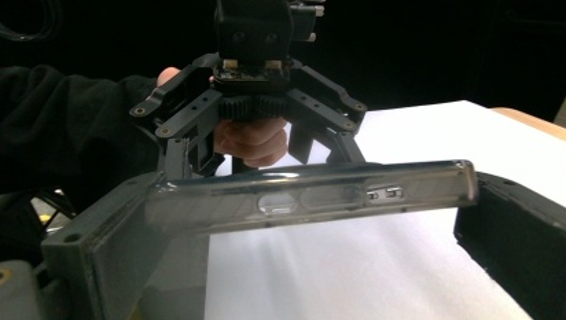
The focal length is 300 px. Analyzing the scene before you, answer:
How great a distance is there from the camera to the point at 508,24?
118.7cm

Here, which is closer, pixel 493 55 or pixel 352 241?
pixel 352 241

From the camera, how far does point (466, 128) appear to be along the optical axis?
1.564 ft

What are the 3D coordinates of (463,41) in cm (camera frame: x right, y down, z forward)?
(74.1, -48.5, 121.2)

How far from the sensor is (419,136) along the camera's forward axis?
1.513ft

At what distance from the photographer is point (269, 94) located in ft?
0.616

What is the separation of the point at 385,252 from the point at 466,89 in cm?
138.6

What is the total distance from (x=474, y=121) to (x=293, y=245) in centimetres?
41.3

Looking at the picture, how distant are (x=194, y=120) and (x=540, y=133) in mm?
520

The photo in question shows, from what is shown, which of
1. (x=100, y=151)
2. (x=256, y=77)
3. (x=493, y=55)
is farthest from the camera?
(x=493, y=55)

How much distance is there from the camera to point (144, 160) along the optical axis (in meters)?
0.312

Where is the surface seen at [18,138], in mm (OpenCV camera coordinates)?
(-268, -22, 303)

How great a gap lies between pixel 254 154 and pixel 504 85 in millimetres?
1457

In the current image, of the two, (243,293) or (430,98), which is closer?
(243,293)

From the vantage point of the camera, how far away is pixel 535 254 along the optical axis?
69 mm

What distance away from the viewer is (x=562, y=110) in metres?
1.356

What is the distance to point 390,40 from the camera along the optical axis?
113.2 centimetres

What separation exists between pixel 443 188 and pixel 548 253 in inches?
1.05

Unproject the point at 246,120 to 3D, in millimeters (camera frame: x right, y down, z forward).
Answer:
(-25, -28, 208)

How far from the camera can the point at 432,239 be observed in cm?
27.0

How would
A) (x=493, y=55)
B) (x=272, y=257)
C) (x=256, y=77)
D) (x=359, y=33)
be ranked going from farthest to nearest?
1. (x=493, y=55)
2. (x=359, y=33)
3. (x=272, y=257)
4. (x=256, y=77)

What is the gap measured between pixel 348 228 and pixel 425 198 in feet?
0.758
